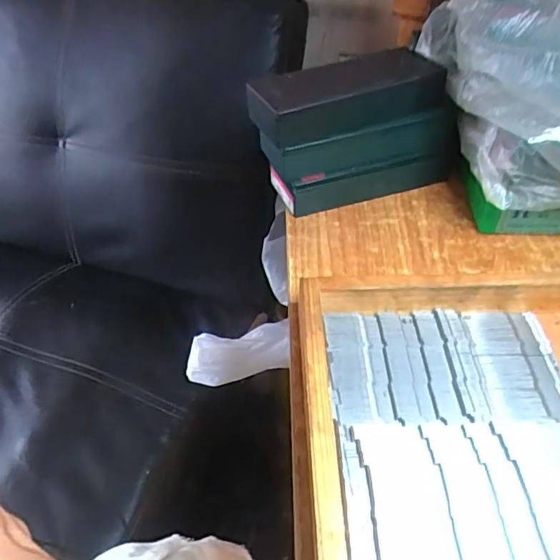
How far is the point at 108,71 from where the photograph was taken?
817 millimetres

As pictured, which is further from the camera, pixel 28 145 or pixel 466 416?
pixel 28 145

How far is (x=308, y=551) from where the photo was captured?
0.246 m

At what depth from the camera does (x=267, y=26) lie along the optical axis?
2.327 ft

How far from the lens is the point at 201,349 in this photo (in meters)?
0.681

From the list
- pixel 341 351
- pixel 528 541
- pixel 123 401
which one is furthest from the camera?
pixel 123 401

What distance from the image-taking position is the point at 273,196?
0.774 meters

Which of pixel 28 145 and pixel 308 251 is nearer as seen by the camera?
pixel 308 251

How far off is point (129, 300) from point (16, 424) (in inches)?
9.89

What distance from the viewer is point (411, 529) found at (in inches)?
9.52

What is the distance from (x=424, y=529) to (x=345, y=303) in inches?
5.56

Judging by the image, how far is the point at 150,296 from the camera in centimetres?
86.1

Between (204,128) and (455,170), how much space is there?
460 mm

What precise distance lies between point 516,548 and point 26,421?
0.644m

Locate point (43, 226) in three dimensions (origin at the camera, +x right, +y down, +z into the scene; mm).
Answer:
(-444, -101, 967)

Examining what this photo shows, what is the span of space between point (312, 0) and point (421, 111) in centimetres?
41.9

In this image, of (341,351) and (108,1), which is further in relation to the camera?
(108,1)

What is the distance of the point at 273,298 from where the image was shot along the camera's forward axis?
84.2cm

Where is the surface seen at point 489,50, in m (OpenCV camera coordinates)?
(0.137, -0.150, 0.337)

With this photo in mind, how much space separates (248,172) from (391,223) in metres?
0.386

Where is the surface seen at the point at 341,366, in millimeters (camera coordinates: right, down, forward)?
(37, 52, 314)

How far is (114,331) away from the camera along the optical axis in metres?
0.786

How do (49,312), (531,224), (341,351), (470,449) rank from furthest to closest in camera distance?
(49,312)
(531,224)
(341,351)
(470,449)
